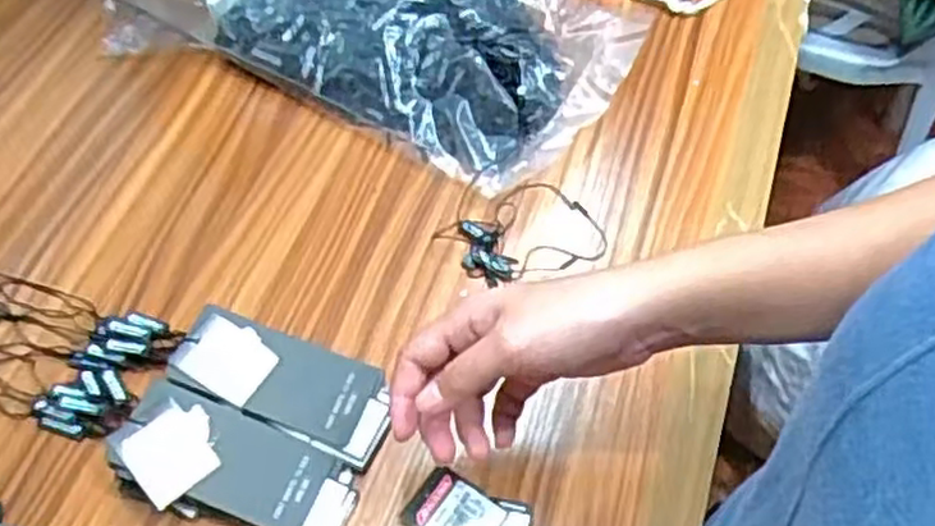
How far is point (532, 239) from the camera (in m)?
0.57
